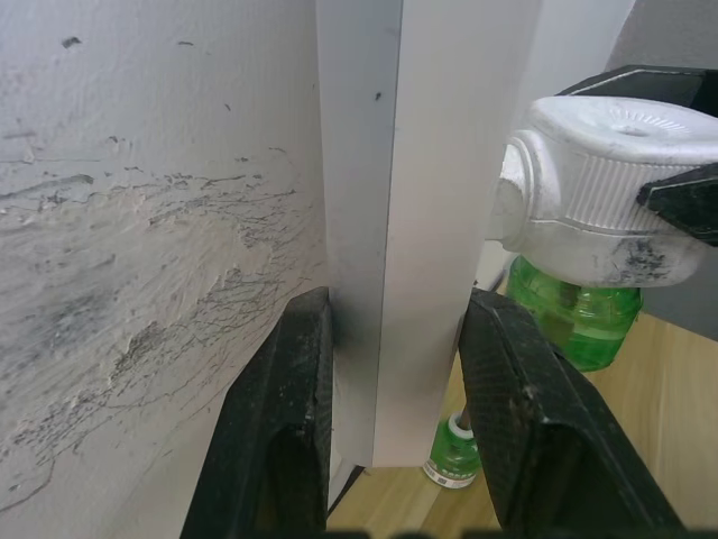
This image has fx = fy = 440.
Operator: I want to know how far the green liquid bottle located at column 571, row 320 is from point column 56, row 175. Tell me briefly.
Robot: Roughly 14.0 centimeters.
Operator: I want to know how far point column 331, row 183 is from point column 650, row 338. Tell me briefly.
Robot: Roughly 54.3 centimeters.
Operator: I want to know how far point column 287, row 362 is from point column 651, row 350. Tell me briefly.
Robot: Roughly 52.6 centimeters.
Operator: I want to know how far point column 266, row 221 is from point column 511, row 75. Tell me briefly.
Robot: Roughly 9.8 centimeters.
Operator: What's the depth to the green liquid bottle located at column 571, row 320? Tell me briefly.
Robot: Close to 13.7 centimeters.
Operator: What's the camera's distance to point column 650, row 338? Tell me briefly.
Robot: 49.3 centimeters or so.
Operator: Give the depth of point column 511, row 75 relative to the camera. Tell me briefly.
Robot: It's 6.2 centimeters away.
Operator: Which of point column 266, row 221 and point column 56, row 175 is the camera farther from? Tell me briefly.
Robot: Point column 266, row 221, it's more distant.
